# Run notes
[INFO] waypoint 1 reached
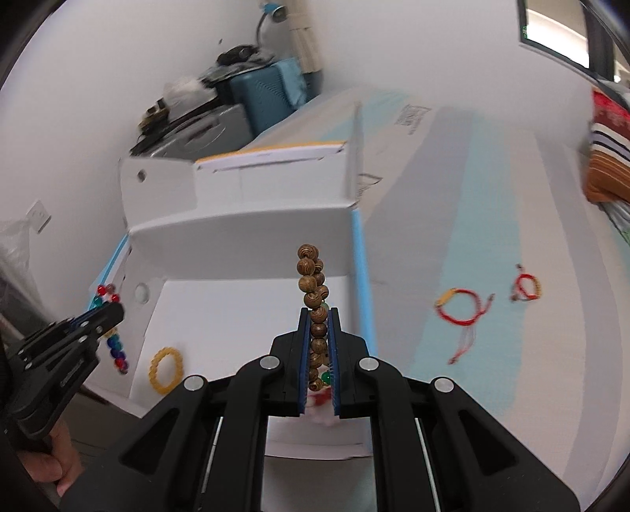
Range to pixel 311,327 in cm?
10.7 centimeters.

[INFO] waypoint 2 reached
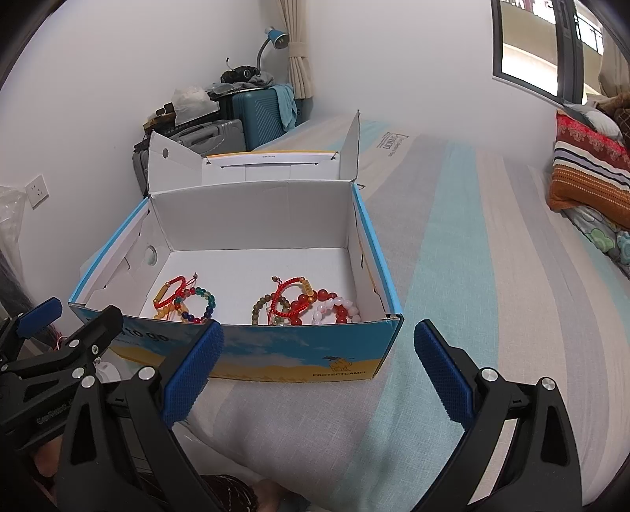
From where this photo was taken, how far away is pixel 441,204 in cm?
55.2 centimeters.

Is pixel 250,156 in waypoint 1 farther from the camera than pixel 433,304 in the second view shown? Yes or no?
Yes.

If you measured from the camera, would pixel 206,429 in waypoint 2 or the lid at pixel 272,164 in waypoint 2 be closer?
Pixel 206,429 in waypoint 2.

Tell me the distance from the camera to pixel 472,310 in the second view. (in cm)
29.5 centimeters.

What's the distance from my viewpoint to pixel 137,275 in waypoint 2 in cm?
29.0 centimeters.

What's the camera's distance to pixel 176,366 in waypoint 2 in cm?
6.8 centimeters.

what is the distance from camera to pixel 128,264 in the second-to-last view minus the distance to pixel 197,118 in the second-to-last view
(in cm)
-42.5 centimeters.

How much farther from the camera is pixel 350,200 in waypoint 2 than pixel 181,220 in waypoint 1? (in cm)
7.0 centimeters.

